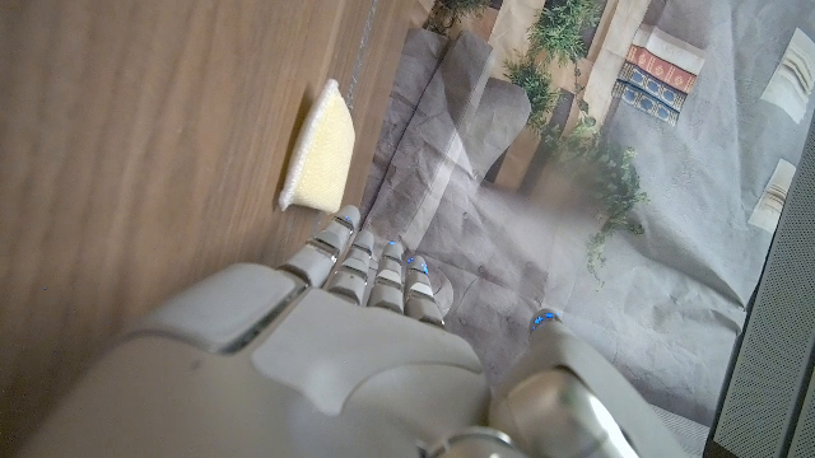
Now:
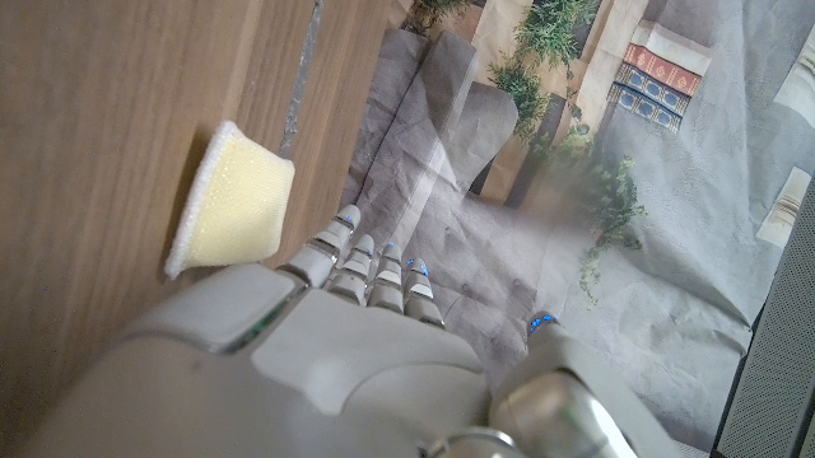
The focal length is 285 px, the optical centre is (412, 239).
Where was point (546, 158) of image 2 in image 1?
[557, 148]
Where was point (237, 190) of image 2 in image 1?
[330, 141]
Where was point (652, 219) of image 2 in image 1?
[654, 205]
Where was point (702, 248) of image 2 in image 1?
[699, 233]
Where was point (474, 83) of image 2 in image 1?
[490, 78]
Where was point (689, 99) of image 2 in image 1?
[685, 96]
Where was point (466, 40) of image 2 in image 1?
[483, 39]
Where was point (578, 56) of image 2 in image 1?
[585, 55]
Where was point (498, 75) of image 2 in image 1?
[513, 71]
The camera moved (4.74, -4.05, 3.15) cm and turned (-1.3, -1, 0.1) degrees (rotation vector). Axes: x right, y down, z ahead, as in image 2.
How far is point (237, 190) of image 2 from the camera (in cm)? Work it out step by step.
Same point in image 1: (330, 141)
Lens distortion: small
With the camera's turn undone = (330, 141) rotated by (1.3, 1, -0.1) degrees = (335, 134)
Disparity in x = 335 - 237 = 98 px
Pixels from centre = 335 - 412 = -77 px
Depth = (focal length · move right - pixels from centre · move ahead) / disparity = (285 · 4.74 - (-77) · 3.15) / 98 = (1350.9 - (-242.55)) / 98 = 1593.45 / 98 = 16.3 cm
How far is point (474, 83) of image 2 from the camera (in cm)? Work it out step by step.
Same point in image 1: (490, 78)
Lens distortion: small, but non-square pixels can throw off triangulation
Estimated depth ≈ 48.2 cm
